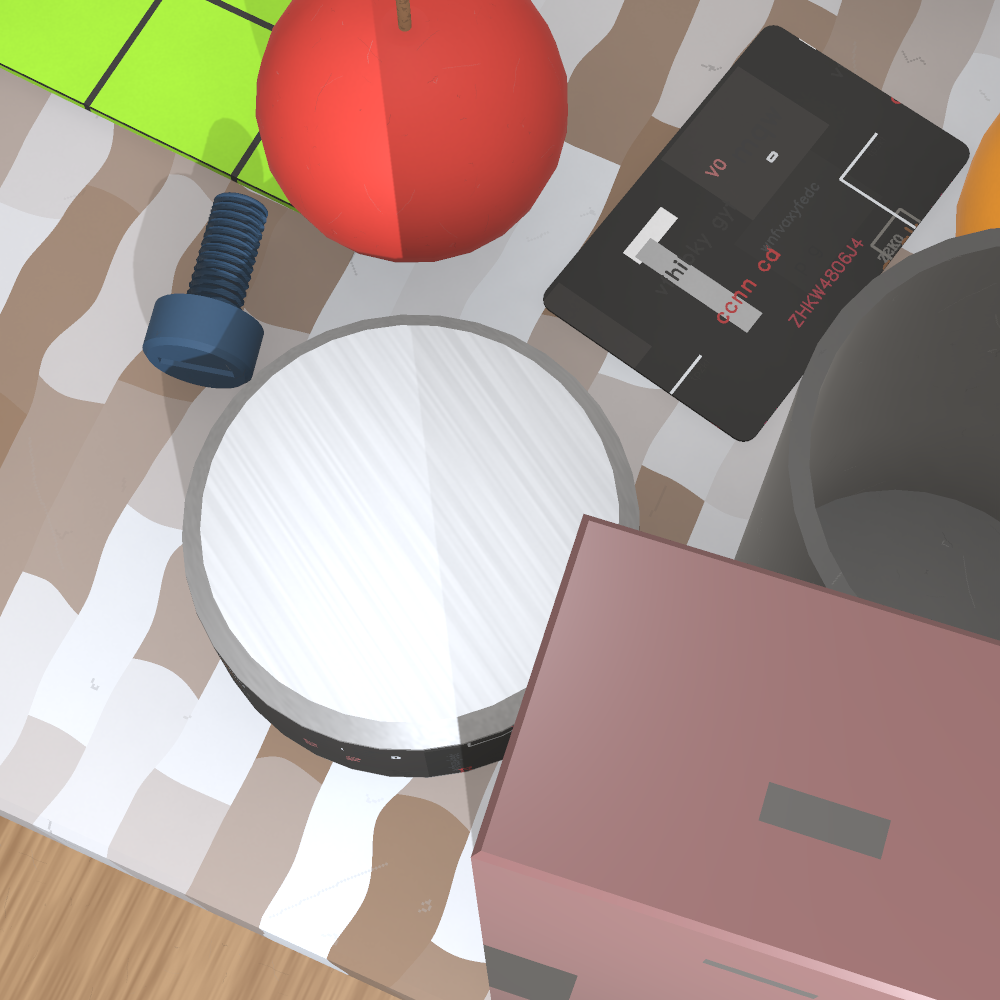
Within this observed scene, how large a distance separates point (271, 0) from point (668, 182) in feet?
0.321

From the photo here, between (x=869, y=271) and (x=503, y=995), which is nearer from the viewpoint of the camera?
(x=503, y=995)

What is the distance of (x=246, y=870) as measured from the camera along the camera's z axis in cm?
36.3

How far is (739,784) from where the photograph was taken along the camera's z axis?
18.5 centimetres

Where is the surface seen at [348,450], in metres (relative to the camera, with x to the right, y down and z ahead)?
(-0.028, -0.009, 0.354)

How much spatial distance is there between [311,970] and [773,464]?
3.388 ft

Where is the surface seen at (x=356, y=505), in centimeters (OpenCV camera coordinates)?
(-2.6, 0.1, 35.0)

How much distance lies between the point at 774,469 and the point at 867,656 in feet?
0.325

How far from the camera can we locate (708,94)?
1.367 ft

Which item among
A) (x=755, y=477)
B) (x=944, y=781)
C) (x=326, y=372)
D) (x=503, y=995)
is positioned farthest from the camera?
(x=755, y=477)

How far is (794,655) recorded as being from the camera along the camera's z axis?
190mm

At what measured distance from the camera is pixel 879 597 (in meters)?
0.376

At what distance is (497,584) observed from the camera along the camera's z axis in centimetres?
34.5

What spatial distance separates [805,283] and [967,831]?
232mm

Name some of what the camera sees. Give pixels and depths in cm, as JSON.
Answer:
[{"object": "can", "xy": [396, 535], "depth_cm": 34.8}]

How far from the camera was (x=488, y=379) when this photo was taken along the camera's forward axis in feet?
1.175

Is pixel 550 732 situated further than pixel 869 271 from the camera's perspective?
No

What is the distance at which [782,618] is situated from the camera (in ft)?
0.626
